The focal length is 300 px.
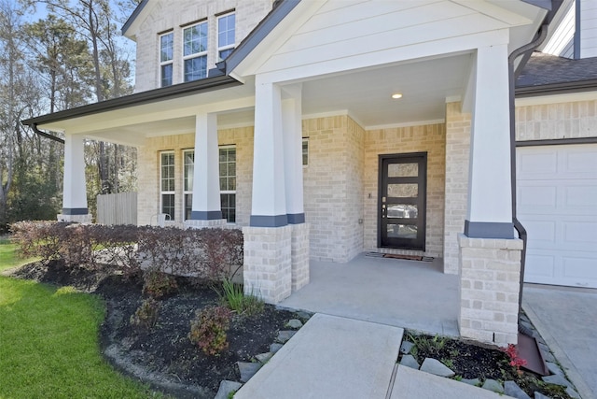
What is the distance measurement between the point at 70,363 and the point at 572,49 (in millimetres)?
9169

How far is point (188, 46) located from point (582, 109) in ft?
28.3

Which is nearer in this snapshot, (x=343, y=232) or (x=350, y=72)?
(x=350, y=72)

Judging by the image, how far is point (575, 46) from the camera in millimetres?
5543

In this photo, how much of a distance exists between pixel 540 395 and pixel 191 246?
4.40m

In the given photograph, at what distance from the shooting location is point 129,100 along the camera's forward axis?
18.3 ft

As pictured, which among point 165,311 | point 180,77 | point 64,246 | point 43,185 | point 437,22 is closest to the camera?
point 437,22

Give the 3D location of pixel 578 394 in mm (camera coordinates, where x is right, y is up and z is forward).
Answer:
(2137, -1486, 2250)

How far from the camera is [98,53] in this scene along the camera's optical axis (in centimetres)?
1584

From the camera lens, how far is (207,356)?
277 centimetres

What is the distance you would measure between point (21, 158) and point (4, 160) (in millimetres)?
782

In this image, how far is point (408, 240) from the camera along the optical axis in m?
7.29

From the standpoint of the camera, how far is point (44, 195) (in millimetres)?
13148

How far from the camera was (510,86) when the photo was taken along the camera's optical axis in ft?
10.4

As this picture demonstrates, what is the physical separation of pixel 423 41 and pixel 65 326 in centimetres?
541

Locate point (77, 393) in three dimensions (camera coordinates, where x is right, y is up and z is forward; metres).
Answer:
(-1.80, -1.59, 2.41)

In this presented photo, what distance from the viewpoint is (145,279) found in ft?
15.3

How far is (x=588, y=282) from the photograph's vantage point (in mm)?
4711

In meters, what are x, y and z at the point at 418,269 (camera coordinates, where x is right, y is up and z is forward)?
(2.33, -1.36, 5.75)

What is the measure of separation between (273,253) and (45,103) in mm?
18485

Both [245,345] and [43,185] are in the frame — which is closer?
[245,345]

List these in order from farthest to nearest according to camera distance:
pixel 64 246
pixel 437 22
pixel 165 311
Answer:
pixel 64 246
pixel 165 311
pixel 437 22

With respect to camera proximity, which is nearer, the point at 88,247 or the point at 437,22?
the point at 437,22
